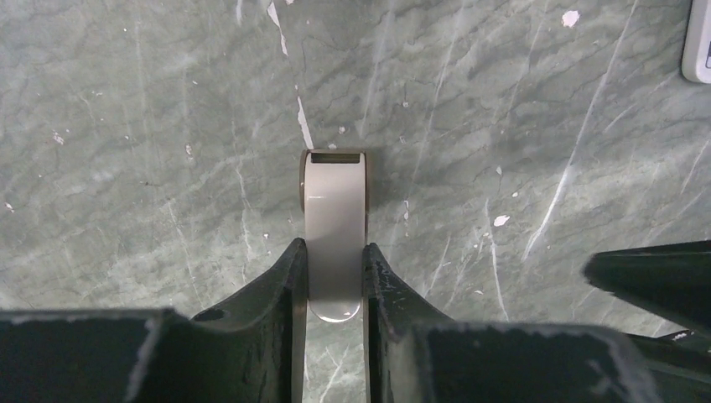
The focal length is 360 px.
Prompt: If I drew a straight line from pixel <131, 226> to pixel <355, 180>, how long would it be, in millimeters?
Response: about 104 mm

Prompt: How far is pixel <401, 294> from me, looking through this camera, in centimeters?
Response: about 8.8 cm

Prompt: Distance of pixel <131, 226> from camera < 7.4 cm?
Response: no

